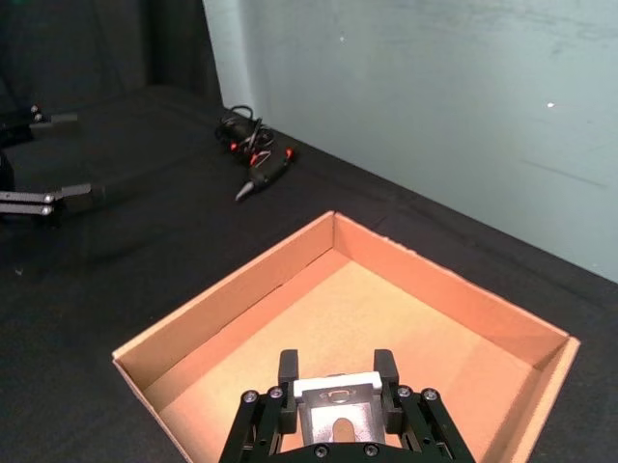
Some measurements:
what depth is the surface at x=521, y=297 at 0.311 m
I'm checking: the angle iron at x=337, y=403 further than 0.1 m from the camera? yes
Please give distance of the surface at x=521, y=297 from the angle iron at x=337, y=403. 0.232 m
